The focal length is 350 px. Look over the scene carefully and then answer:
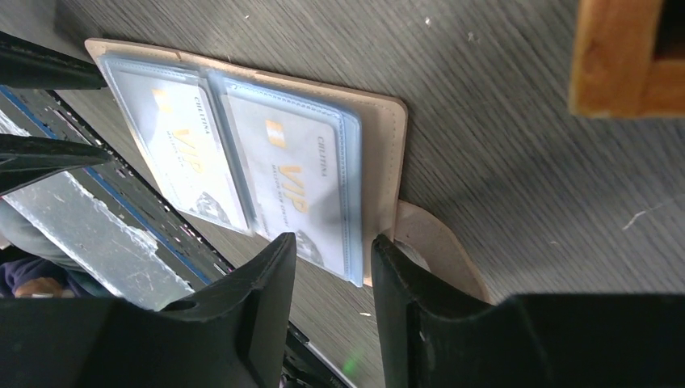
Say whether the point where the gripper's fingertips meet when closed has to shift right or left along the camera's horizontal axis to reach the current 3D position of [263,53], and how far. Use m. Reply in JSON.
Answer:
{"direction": "left", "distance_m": 0.023}

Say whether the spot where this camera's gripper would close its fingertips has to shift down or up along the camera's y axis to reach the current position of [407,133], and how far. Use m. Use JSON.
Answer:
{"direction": "up", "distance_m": 0.039}

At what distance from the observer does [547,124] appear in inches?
3.55

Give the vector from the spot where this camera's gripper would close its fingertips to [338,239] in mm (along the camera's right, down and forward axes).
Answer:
(3, 0, 7)

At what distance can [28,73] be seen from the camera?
17.0 cm

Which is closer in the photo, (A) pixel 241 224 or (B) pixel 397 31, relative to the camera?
(B) pixel 397 31

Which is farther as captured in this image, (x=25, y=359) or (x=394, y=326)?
(x=394, y=326)

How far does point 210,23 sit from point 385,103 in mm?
73

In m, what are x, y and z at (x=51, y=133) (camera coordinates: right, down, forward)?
(-0.237, -0.053, 0.286)

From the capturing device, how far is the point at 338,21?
0.10 metres

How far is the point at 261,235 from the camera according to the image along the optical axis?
19.1 centimetres

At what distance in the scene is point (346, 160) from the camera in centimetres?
12.6

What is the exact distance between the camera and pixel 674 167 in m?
0.08

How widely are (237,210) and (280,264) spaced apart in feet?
0.28

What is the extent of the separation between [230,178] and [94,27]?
98 millimetres

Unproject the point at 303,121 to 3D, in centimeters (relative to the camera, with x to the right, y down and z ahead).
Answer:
(-1.2, -2.7, 12.5)

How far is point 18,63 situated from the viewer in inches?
6.34

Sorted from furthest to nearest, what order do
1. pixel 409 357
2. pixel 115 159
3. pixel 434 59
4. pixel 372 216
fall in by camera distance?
pixel 115 159, pixel 372 216, pixel 434 59, pixel 409 357

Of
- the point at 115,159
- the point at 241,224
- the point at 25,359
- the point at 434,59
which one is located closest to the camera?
the point at 25,359

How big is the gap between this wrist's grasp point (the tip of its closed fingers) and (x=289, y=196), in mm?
27

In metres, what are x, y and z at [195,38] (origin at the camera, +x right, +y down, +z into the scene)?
(-0.056, -0.062, 0.135)

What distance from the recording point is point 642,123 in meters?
0.08

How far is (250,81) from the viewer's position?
132 millimetres

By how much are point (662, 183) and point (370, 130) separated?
79 mm

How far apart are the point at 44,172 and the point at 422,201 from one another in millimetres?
192

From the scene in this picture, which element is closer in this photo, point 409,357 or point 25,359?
point 25,359

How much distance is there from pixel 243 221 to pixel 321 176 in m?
0.07
